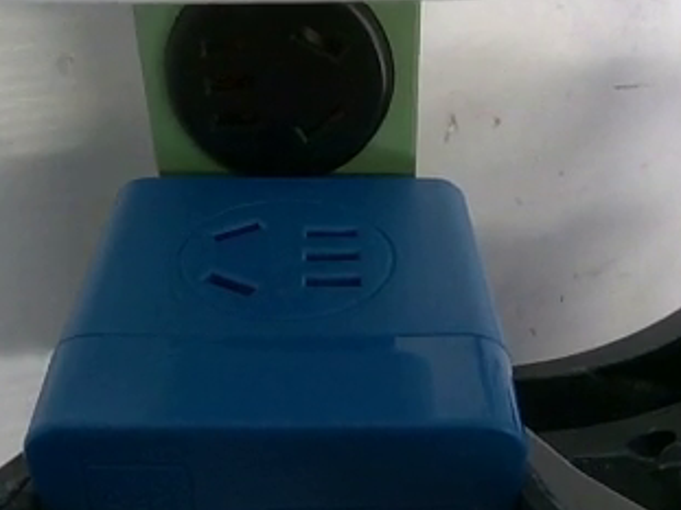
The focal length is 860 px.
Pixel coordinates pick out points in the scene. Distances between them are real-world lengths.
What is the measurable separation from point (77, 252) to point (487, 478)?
11.4 centimetres

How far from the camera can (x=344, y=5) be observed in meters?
0.130

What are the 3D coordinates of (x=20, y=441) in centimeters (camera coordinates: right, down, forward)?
(-7.2, 4.2, 19.0)

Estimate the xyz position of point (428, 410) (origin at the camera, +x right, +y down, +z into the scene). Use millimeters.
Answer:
(10, 18, 97)

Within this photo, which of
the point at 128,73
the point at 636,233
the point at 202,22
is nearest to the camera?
the point at 202,22

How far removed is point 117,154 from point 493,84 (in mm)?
99

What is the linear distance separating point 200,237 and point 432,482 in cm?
5.0

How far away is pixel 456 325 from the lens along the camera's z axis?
11.0 centimetres

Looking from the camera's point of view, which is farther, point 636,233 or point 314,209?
point 636,233

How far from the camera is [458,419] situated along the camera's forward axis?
0.096 m

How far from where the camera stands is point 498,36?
8.54 inches

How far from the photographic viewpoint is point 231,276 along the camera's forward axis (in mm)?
117

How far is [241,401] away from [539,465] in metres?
0.040

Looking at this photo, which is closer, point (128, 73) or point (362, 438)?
point (362, 438)

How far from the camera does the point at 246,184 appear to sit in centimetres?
13.8

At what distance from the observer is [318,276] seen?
11.7 centimetres

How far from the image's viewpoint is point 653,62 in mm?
248

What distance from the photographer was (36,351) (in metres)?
0.185

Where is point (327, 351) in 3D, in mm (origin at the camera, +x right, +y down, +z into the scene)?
(-2, 12, 104)

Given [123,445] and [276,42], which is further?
[276,42]

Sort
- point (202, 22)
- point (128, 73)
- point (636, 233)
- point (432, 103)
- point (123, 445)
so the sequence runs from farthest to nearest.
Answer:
1. point (636, 233)
2. point (432, 103)
3. point (128, 73)
4. point (202, 22)
5. point (123, 445)

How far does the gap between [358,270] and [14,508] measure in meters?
0.053
